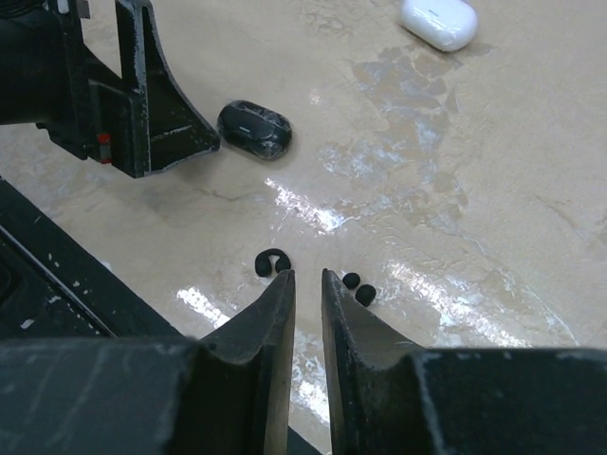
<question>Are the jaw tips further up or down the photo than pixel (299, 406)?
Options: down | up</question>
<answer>up</answer>
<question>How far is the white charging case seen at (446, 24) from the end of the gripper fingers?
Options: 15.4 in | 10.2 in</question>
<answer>10.2 in</answer>
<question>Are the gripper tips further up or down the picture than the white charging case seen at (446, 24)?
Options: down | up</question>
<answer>down</answer>
